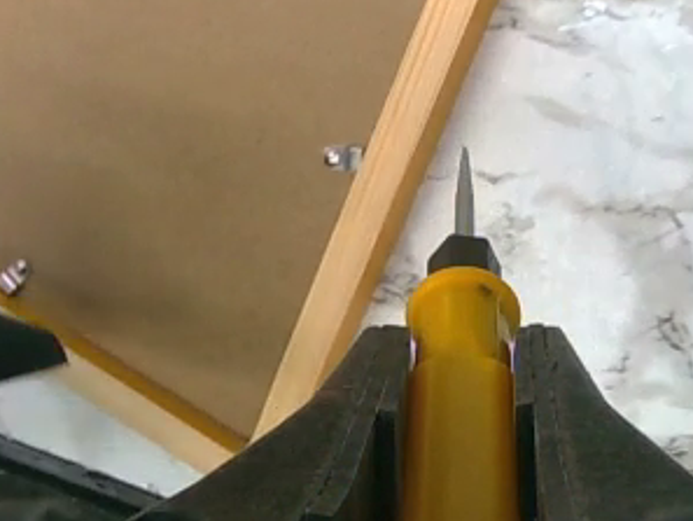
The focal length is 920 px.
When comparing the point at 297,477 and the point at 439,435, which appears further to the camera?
the point at 439,435

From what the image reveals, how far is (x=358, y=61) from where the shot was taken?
29.3cm

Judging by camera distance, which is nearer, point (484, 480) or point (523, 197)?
point (484, 480)

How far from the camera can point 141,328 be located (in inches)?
14.02

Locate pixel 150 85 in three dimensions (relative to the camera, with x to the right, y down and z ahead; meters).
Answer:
(-0.066, -0.061, 0.330)

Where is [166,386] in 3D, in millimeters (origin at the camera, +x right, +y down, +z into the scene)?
(-65, 46, 357)

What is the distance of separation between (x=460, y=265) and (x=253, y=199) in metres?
0.176

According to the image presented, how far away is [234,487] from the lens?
3.40 inches

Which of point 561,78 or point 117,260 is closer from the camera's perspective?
point 561,78

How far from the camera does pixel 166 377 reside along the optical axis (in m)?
0.356

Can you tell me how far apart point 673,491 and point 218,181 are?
26.2cm

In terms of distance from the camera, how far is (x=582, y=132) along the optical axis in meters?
0.275

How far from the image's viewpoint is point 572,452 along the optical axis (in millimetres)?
90

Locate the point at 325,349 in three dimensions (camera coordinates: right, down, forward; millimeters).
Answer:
(-6, 29, 313)

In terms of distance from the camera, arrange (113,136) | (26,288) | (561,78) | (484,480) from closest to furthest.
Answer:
1. (484,480)
2. (561,78)
3. (113,136)
4. (26,288)

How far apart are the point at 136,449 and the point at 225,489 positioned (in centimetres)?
31.0

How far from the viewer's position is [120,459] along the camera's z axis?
15.28 inches

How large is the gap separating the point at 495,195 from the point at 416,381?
0.175 m

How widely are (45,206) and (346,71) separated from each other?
0.449 ft

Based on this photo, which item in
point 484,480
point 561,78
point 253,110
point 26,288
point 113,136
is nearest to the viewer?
point 484,480

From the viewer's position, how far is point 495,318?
14.1 cm

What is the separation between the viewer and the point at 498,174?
0.291 metres
